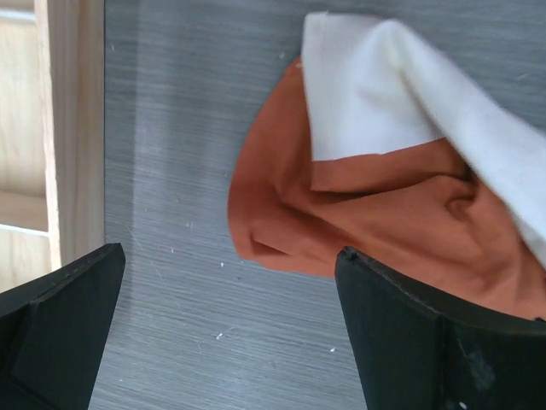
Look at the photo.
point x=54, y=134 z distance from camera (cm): 17
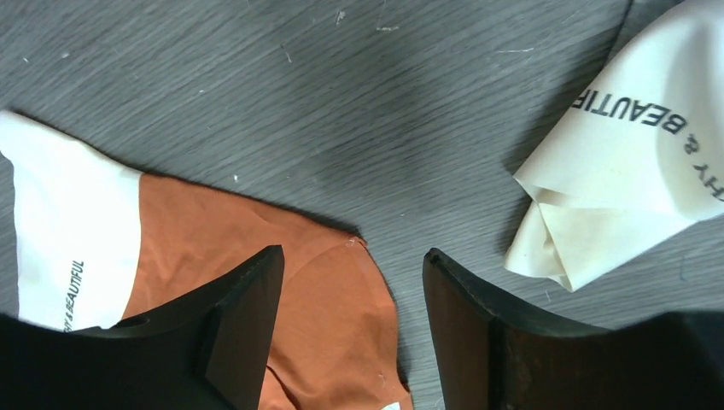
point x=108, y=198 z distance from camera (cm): 19
